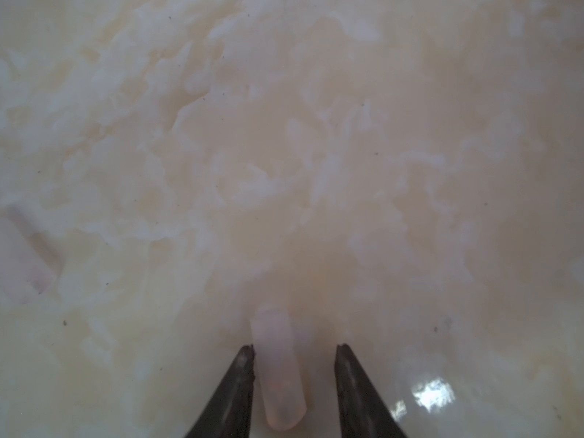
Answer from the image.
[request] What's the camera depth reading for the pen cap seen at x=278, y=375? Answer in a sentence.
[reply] The z-distance from the camera to the pen cap seen at x=278, y=375 is 100 millimetres.
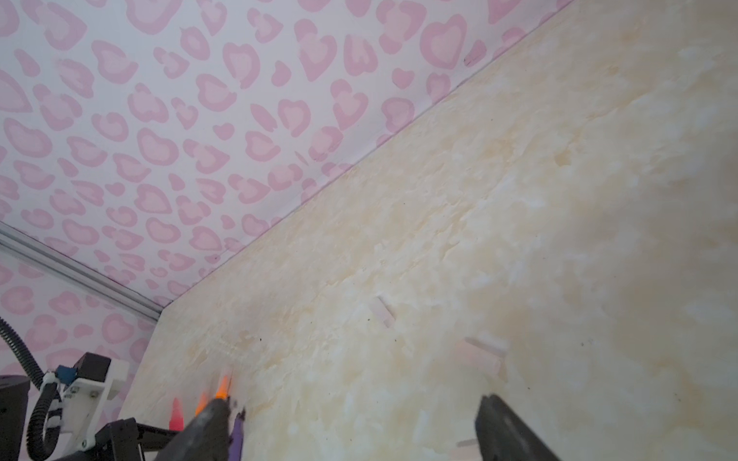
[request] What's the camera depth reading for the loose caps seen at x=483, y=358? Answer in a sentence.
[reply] The z-distance from the camera to the loose caps seen at x=483, y=358 is 273 millimetres.
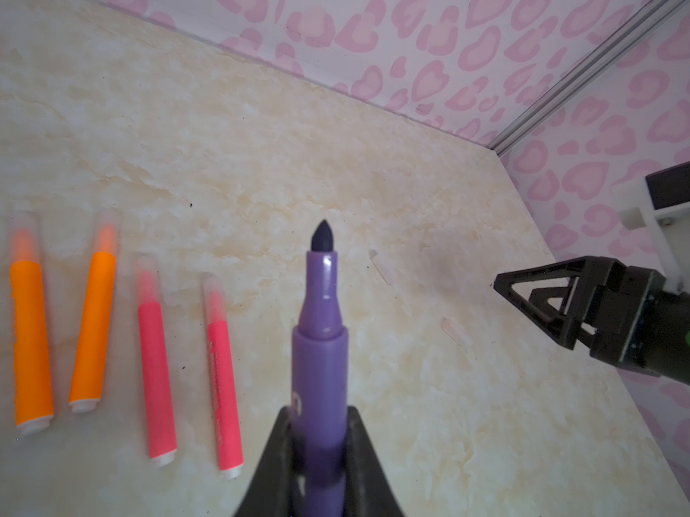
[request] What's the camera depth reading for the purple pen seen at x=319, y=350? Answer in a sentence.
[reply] The z-distance from the camera to the purple pen seen at x=319, y=350 is 68 millimetres.
